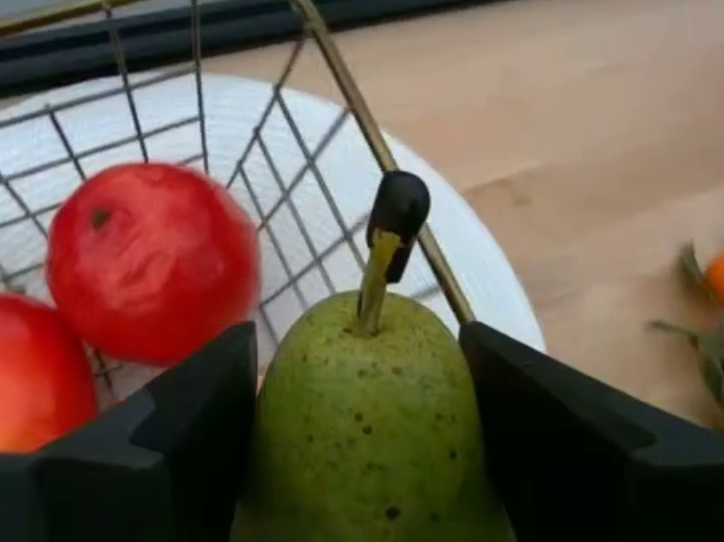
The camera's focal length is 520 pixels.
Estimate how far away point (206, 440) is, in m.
0.070
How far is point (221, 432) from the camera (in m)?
0.077
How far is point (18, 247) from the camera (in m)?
0.236
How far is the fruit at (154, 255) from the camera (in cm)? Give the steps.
Real size ~ 7.2 cm
Edge pixels: (64, 315), (235, 203)
Size in pixels = sqrt((235 - 64)**2 + (315 - 203)**2) = 204 px
Distance = focal length * real size / size in pixels = 520 * 7.2 / 204 = 18.4 cm
